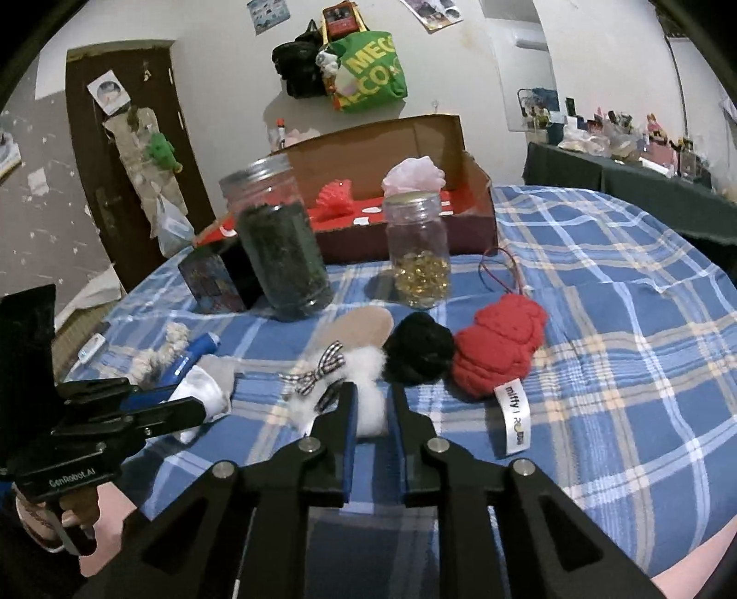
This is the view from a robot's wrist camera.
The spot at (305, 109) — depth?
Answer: 1.082 metres from the camera.
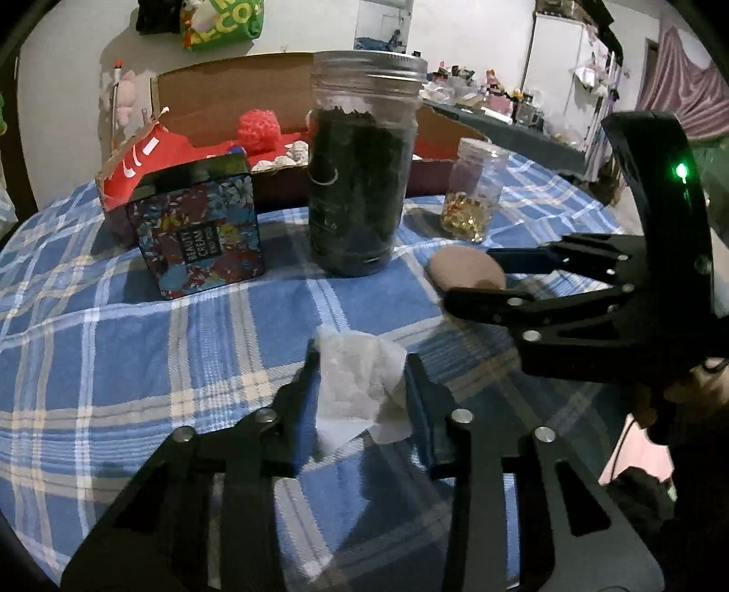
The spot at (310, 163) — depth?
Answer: 0.137 metres from the camera.
